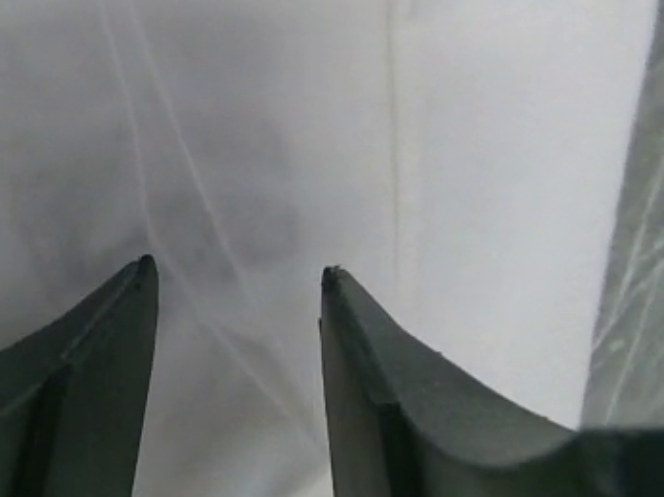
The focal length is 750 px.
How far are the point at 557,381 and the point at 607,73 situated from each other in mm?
110

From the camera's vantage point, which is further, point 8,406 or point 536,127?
point 536,127

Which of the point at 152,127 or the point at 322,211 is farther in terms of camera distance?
the point at 322,211

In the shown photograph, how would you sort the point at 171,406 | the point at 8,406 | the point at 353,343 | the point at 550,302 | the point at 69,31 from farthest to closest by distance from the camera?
1. the point at 550,302
2. the point at 171,406
3. the point at 69,31
4. the point at 353,343
5. the point at 8,406

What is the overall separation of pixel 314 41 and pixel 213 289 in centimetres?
6.2

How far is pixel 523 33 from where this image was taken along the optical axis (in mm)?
202

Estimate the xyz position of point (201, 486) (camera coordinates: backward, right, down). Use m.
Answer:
(-0.192, -0.033, 0.060)

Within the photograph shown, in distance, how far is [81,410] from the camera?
91 millimetres

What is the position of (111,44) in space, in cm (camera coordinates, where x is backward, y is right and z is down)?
(-14.0, -4.3, -3.9)

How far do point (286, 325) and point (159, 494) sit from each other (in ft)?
0.170

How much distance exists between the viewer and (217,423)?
0.188 meters

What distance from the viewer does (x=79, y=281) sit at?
154 millimetres

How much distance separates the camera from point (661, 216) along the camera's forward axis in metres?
0.275

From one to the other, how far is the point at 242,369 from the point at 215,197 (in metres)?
0.046

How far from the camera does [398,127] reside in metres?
0.189

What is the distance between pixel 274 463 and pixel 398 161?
0.085 metres

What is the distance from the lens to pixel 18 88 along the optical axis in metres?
0.132

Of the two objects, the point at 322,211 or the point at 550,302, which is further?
the point at 550,302

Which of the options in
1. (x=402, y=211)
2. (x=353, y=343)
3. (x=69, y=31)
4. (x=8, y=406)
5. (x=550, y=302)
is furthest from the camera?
(x=550, y=302)

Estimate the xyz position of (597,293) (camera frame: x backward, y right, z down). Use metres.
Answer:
(-0.269, 0.092, 0.015)

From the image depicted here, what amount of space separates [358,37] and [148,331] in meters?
0.084

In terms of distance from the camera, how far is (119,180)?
151 mm

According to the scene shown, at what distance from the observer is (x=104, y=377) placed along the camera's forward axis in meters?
0.102
